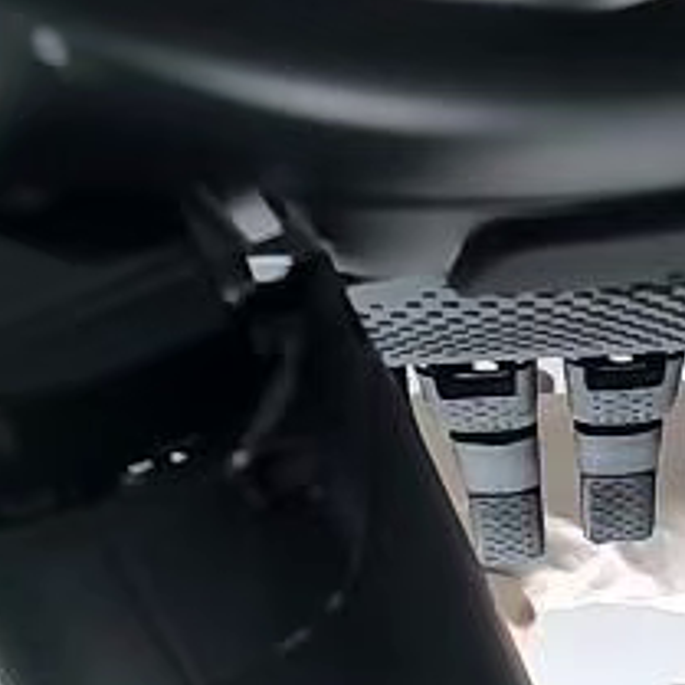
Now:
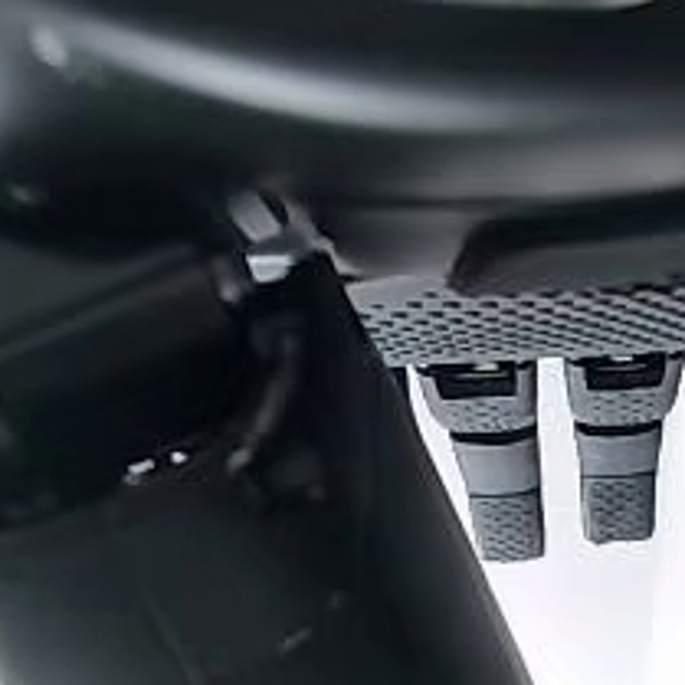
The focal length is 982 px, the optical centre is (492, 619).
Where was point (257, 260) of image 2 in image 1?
on the gripper
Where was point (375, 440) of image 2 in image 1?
on the gripper
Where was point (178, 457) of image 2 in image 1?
on the gripper
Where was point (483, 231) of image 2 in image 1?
on the gripper
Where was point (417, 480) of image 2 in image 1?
on the gripper
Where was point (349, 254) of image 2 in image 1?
on the gripper
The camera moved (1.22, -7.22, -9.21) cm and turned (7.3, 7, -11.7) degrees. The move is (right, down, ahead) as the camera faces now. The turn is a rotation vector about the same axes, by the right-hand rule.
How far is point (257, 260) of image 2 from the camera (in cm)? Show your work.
In image 1: it moves with the camera, so can't triangulate
Depth ≈ 5.8 cm
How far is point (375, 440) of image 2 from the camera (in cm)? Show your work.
In image 1: it moves with the camera, so can't triangulate
Depth ≈ 6.0 cm
